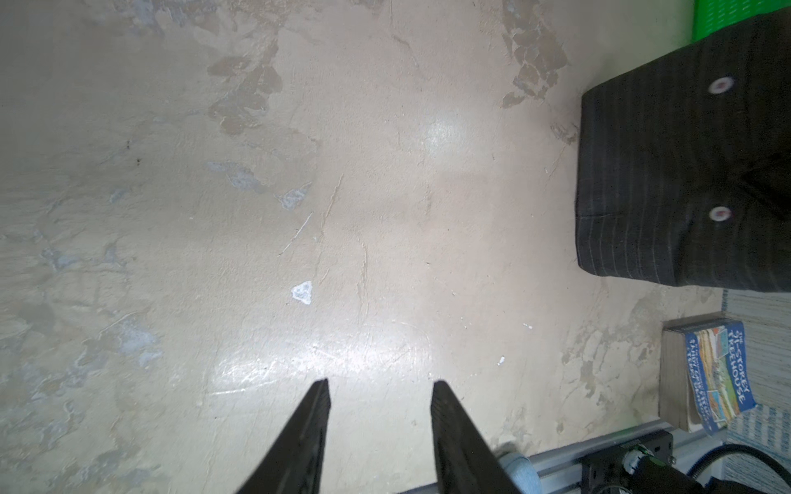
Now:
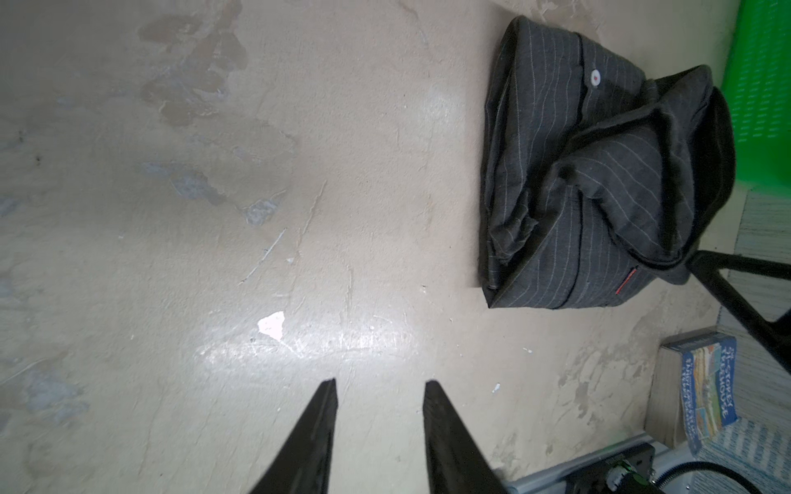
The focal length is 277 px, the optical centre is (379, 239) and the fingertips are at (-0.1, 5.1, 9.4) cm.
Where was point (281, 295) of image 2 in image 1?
[310, 267]
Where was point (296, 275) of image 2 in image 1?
[321, 251]
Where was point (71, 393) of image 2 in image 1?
[151, 341]
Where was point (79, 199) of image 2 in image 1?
[163, 189]
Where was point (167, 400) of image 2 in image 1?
[221, 352]
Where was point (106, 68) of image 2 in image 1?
[185, 95]
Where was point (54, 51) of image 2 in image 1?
[152, 85]
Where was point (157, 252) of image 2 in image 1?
[216, 230]
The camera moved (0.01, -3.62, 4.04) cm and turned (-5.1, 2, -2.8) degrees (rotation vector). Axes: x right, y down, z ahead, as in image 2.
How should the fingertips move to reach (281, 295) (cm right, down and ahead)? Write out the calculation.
Match in image 1: (310, 267)
Lens distortion: small
Corrected for the turn = (310, 267) rotated by (5.1, -2, 2.8) degrees = (299, 239)
Shift in y = 239 − 295 = -56 px
Pixels from centre = 239 − 239 = 0 px
Depth = (focal length × move down − pixels from centre × move ahead) ÷ shift = (277 × (-3.62) − 0 × 4.04) ÷ (-56) = (-1002.74 − 0) ÷ (-56) = -1002.74 ÷ (-56) = 17.9 cm
Right of the camera ≈ -6.3 cm
Down from the camera ≈ 3.4 cm
Offset = (right, down, depth) − fingertips = (-6.3, 3.4, 17.9) − (-0.1, 5.1, 9.4) = (-6.2, -1.7, 8.5) cm
Between the fingers? no
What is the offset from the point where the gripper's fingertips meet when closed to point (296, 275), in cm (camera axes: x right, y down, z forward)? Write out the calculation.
Match in image 1: (321, 251)
Lens distortion: small
Corrected for the turn = (321, 251) rotated by (5.1, -2, 2.8) degrees = (311, 223)
Shift in y = 223 − 275 = -52 px
Pixels from centre = 223 − 239 = -16 px
Depth = (focal length × move down − pixels from centre × move ahead) ÷ shift = (277 × (-3.62) − (-16) × 4.04) ÷ (-52) = (-1002.74 − (-64.64)) ÷ (-52) = -938.1 ÷ (-52) = 18.0 cm
Right of the camera = (x − centre x) × depth ÷ focal length = (296 − 379) × 18.0 ÷ 277 = -5.4 cm
Down from the camera = (y − centre y) × depth ÷ focal length = (275 − 239) × 18.0 ÷ 277 = 2.3 cm
Offset = (right, down, depth) − fingertips = (-5.4, 2.3, 18.0) − (-0.1, 5.1, 9.4) = (-5.3, -2.8, 8.6) cm
Between the fingers? no
